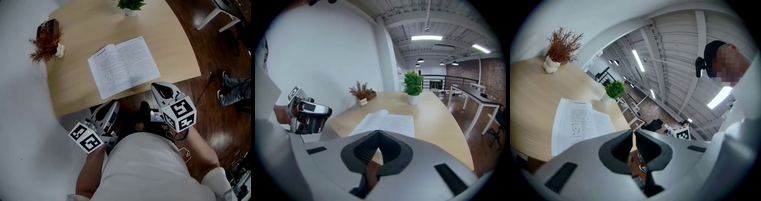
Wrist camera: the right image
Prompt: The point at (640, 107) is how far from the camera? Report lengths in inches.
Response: 176.3 in

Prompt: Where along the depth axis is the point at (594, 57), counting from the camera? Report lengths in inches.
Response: 56.1 in

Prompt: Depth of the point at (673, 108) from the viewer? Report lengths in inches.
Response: 154.5 in

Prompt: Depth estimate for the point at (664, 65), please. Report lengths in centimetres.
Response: 223.8 cm

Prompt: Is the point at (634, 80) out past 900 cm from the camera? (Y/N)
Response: N

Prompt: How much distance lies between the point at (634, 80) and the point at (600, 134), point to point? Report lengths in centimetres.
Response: 485.3 cm

